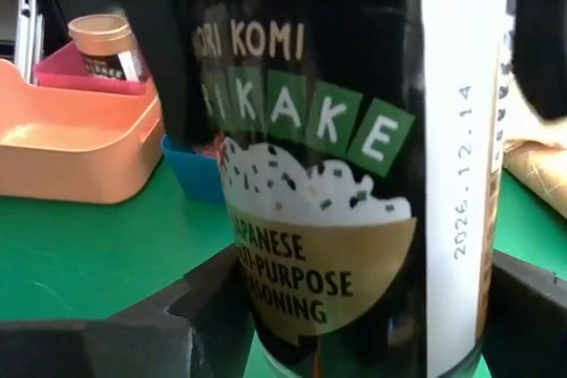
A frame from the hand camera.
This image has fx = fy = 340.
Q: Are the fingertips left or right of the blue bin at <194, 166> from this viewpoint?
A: right
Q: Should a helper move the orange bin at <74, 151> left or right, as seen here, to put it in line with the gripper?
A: right
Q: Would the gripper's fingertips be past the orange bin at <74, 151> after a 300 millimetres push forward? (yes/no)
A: Yes
